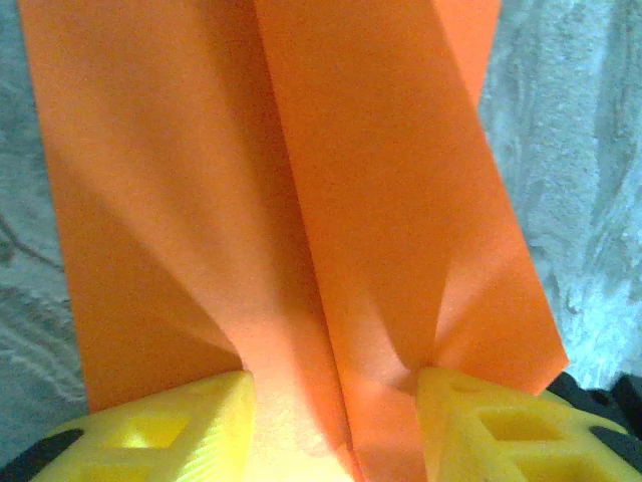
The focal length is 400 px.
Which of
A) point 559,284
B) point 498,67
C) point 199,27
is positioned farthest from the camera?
point 559,284

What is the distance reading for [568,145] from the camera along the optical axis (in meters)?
0.159

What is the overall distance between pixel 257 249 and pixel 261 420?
4.6 centimetres

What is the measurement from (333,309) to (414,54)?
2.26 inches

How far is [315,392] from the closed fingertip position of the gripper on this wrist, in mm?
15

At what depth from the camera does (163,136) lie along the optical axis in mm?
63

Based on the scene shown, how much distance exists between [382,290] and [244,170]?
1.63 inches

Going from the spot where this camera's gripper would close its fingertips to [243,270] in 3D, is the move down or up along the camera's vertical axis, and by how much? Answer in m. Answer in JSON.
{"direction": "up", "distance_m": 0.029}

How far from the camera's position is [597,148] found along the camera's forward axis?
18.0cm

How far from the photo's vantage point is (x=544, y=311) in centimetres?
9.8

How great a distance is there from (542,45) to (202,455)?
0.143 metres

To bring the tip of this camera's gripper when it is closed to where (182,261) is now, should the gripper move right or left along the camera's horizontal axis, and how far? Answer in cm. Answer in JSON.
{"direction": "left", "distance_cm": 2.7}

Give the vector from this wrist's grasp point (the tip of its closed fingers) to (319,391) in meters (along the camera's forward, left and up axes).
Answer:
(0.014, 0.003, -0.006)

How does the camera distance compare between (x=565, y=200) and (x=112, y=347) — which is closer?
(x=112, y=347)

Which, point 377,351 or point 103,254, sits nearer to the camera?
point 103,254

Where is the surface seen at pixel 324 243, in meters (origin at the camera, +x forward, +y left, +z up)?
(0.086, 0.000, 0.000)

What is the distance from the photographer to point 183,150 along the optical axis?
0.214 feet

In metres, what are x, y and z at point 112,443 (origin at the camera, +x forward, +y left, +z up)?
(0.061, 0.034, -0.032)

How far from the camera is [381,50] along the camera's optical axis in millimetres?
72

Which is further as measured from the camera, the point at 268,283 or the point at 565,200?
the point at 565,200

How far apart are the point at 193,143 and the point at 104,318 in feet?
0.109

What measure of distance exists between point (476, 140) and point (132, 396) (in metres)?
0.086

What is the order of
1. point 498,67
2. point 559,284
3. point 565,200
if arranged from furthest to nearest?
point 559,284, point 565,200, point 498,67

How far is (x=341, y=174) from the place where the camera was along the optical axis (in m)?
0.080

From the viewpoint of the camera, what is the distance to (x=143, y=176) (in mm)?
63

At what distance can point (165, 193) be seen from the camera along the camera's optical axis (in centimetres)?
6.6

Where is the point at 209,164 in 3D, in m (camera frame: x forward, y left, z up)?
(0.069, 0.020, 0.014)
